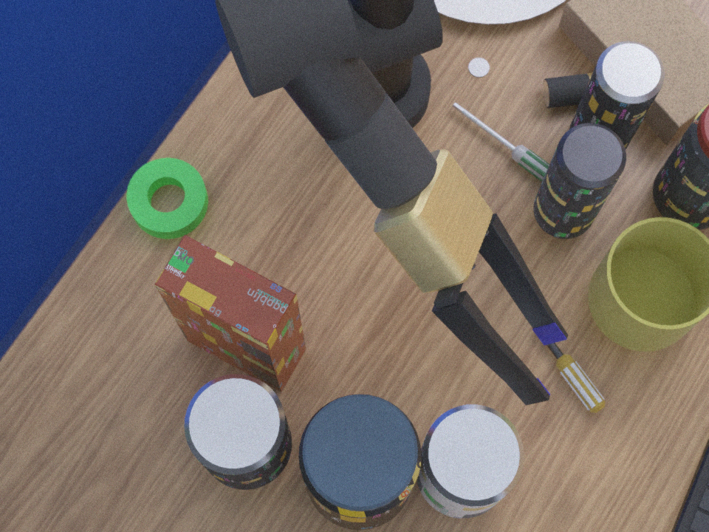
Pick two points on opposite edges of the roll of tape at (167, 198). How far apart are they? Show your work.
Physical size: about 6.6 cm
Endpoints: (132, 216), (202, 181)
Size in pixels = sqrt((202 - 132)^2 + (216 - 181)^2) = 78 px
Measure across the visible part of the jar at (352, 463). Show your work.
Physical size: about 8.7 cm
Endpoints: (303, 480), (419, 442)
Size in pixels = sqrt((419 - 303)^2 + (480 - 442)^2) = 122 px
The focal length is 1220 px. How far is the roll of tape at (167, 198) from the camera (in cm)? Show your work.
Distance = focal length * physical size / size in pixels = 1220 * 6.6 / 78 = 103.2 cm
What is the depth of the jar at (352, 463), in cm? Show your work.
Distance = focal length * physical size / size in pixels = 1220 * 8.7 / 122 = 87.0 cm
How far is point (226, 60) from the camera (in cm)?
109.5
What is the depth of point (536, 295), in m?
0.874
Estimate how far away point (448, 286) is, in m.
0.801
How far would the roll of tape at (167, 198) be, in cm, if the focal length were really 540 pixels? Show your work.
Distance = focal length * physical size / size in pixels = 540 * 6.6 / 78 = 45.7 cm
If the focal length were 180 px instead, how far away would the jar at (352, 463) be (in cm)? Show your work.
Distance = focal length * physical size / size in pixels = 180 * 8.7 / 122 = 12.8 cm
